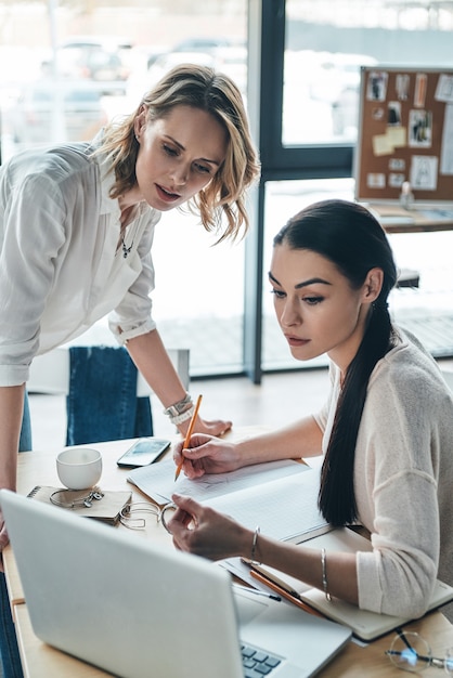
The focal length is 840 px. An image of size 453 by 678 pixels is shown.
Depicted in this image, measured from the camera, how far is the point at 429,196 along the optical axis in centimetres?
365

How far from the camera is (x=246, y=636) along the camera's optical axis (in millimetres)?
1074

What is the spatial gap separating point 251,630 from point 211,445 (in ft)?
1.75

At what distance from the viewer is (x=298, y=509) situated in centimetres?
139

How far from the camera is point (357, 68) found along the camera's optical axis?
12.0 feet

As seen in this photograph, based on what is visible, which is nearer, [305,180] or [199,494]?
[199,494]

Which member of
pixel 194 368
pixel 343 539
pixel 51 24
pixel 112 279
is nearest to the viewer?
pixel 343 539

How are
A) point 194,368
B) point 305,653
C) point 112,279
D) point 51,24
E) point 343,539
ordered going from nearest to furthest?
point 305,653
point 343,539
point 112,279
point 51,24
point 194,368

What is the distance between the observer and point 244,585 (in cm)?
121

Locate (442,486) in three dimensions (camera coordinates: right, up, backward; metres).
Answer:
(0.33, -0.23, -1.27)

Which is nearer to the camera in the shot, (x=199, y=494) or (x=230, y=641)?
(x=230, y=641)

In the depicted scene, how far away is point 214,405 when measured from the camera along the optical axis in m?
3.64

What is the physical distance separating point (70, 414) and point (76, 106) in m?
1.86

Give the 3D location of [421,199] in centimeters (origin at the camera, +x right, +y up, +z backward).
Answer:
(85, 61, -365)

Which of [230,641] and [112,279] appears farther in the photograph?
[112,279]

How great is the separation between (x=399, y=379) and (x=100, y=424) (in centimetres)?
96

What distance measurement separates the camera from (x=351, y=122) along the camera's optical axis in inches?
147

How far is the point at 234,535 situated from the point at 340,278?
0.43 meters

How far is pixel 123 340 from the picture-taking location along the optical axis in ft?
6.09

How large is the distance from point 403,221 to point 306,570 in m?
2.39

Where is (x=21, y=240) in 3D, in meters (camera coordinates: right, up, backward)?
(-0.35, 0.17, -1.44)

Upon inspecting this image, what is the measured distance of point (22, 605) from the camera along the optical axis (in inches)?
46.8

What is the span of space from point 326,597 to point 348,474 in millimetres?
222
